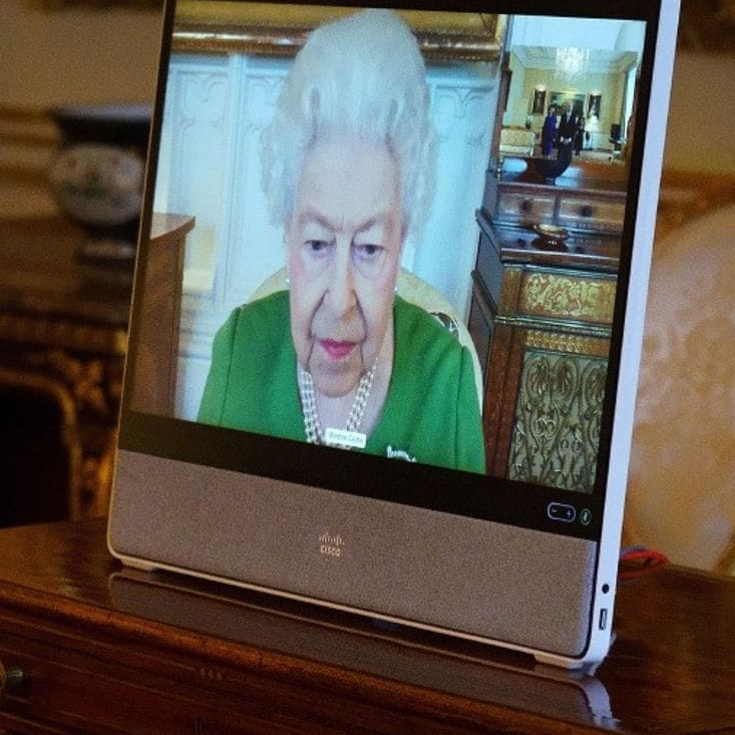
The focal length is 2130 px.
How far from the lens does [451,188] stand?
1801 millimetres

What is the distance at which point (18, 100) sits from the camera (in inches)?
173

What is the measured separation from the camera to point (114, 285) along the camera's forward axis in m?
3.39

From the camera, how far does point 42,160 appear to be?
171 inches

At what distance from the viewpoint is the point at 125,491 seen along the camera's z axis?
2037 mm

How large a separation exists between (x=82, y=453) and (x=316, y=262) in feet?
4.93

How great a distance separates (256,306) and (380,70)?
0.25 metres

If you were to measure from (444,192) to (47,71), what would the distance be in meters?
2.66

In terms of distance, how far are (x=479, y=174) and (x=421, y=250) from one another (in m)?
0.09

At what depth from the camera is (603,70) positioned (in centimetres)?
171

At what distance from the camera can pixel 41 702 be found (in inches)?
78.6

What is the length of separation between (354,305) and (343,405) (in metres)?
0.09

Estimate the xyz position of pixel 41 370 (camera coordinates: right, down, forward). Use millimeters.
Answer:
(-517, 5, 3367)

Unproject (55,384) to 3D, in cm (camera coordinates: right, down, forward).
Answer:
(-49, 3, 335)

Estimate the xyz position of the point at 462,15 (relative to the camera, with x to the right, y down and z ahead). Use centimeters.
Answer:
(8, -30, 180)

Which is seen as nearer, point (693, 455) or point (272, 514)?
point (272, 514)

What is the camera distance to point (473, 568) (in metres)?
1.78

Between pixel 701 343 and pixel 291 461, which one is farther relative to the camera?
pixel 701 343

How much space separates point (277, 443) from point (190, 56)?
15.0 inches

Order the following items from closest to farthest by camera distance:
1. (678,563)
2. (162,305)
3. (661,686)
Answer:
(661,686) → (162,305) → (678,563)

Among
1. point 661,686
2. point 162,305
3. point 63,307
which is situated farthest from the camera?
point 63,307

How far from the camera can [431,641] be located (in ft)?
5.94
